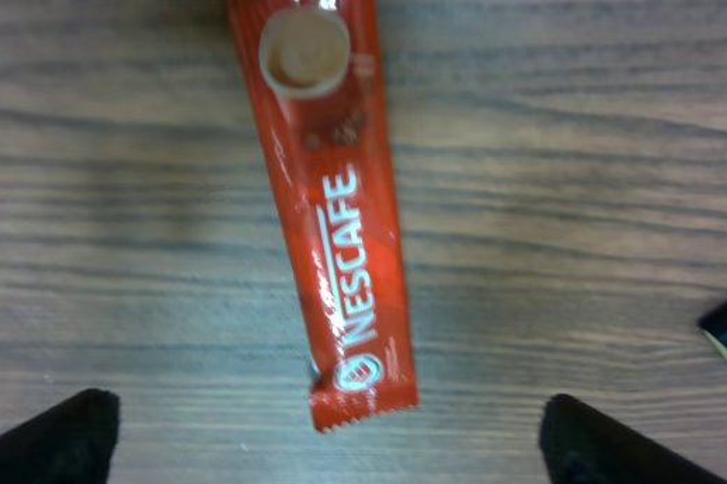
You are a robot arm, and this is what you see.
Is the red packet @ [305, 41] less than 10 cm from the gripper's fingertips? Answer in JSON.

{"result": true}

